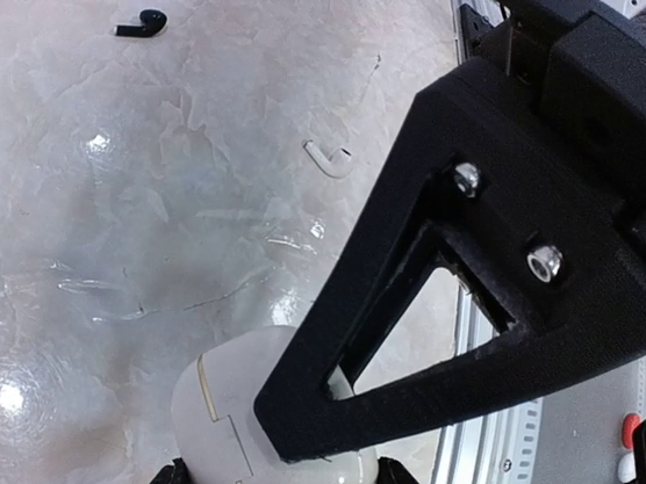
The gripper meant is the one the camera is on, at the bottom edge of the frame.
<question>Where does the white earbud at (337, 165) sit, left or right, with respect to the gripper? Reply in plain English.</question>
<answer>The white earbud at (337, 165) is positioned to the gripper's right.</answer>
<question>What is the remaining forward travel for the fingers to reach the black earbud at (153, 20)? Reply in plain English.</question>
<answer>The fingertips would draw even with the black earbud at (153, 20) after a forward move of 189 mm.</answer>
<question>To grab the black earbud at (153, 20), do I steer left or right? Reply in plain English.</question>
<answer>To bring the tool in line with the black earbud at (153, 20), nudge it left.</answer>
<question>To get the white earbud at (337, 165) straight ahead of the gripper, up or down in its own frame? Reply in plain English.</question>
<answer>To aim directly at the white earbud at (337, 165), the end effector must shift, in its own frame, up.</answer>
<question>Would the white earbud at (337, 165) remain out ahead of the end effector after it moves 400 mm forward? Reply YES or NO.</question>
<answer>NO</answer>
